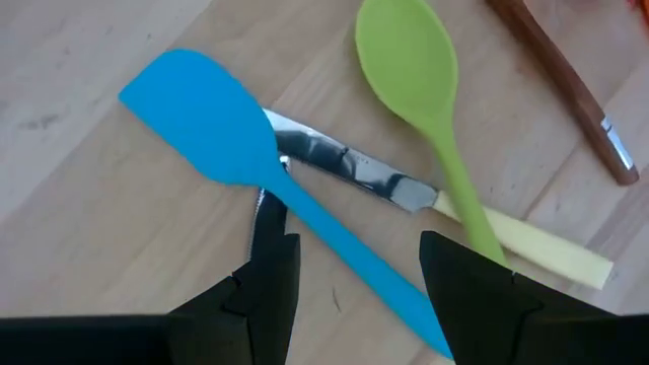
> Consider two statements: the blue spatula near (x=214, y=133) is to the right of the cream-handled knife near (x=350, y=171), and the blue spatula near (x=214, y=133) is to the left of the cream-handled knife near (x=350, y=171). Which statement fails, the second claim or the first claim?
the first claim
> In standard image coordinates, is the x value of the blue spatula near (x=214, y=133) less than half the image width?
yes
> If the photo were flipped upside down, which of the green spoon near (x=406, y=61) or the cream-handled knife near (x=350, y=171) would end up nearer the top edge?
the cream-handled knife
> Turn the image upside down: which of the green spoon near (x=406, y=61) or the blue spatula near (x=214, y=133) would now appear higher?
the blue spatula
